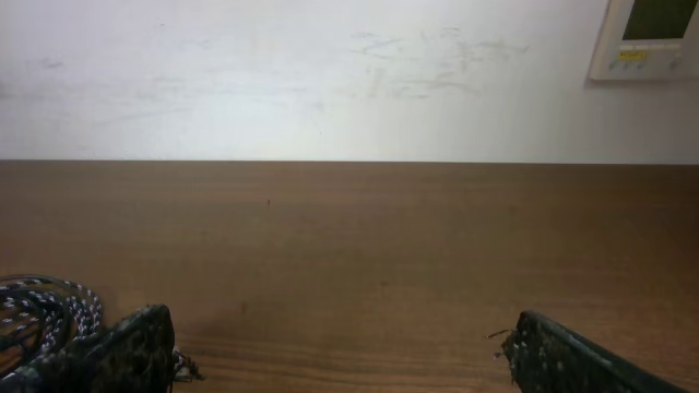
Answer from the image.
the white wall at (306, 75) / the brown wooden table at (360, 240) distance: 11.7 inches
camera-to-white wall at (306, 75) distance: 22.5 inches
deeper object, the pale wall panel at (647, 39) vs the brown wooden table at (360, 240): the pale wall panel
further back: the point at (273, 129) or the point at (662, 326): the point at (273, 129)
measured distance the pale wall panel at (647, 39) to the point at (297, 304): 23.6 inches
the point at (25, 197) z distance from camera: 21.7 inches
